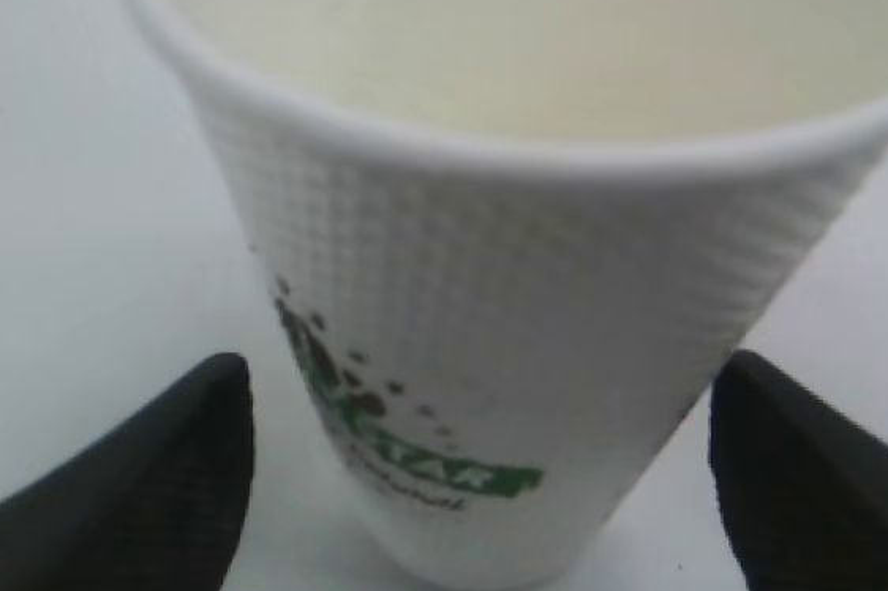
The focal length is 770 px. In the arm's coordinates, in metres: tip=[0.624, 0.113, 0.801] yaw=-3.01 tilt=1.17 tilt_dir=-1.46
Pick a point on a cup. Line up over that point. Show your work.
Cup: at (547, 233)
Going straight down, the gripper lands at: (469, 530)
Error right in the picture ~ 0.003 m
Error up in the picture ~ -0.018 m (measured parallel to the ground, though from here the point appears above the landing spot)
Picture right, in the arm's axes = (cos(yaw), sin(yaw)) = (cos(-3.01), sin(-3.01)) = (-0.991, -0.131)
Picture up, in the arm's axes = (-sin(yaw), cos(yaw)) = (0.131, -0.991)
Move = error right * picture right + error up * picture up = 0.003 * (-0.991, -0.131) + (-0.018) * (0.131, -0.991) = (-0.005, 0.017) m
New position = tip + move = (0.624, 0.113) + (-0.005, 0.017) = (0.619, 0.130) m
Length of the move = sqrt((-0.005)**2 + 0.017**2) = 0.018 m
Lined up before the move (within 0.02 m)? 0.018 < 0.02, so yes
